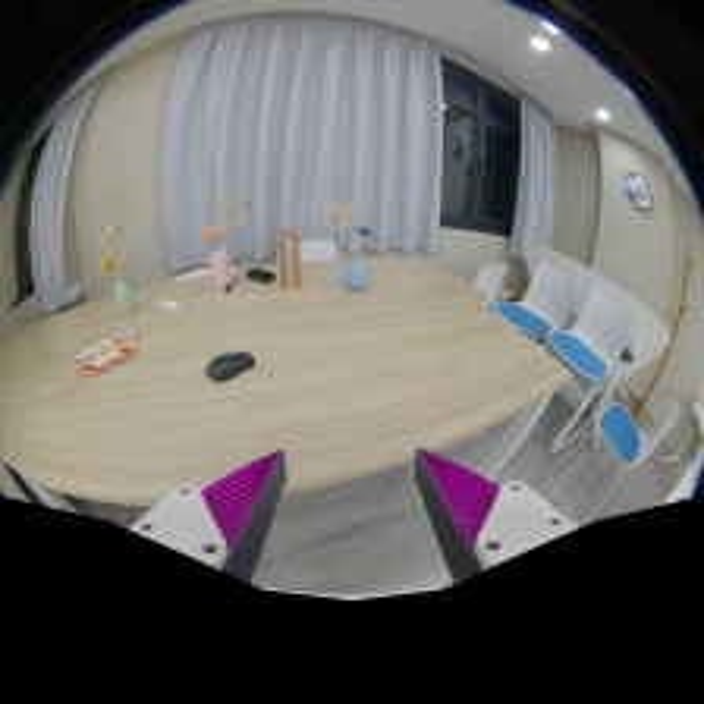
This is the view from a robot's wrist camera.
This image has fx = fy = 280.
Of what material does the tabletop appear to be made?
The tabletop appears to be made of light-coloured wood or a wood-effect laminate.
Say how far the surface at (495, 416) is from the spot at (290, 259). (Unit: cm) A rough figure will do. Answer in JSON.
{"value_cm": 74}
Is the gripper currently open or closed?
Open
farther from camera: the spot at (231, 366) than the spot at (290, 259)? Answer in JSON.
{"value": false}
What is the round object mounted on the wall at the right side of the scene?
A wall clock
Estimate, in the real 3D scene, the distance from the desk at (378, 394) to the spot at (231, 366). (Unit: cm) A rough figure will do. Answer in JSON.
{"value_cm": 30}
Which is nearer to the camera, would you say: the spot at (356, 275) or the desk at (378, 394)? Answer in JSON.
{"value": "desk"}
